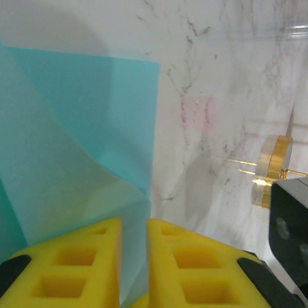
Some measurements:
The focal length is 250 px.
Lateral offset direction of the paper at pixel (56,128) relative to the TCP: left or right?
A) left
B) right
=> A) left
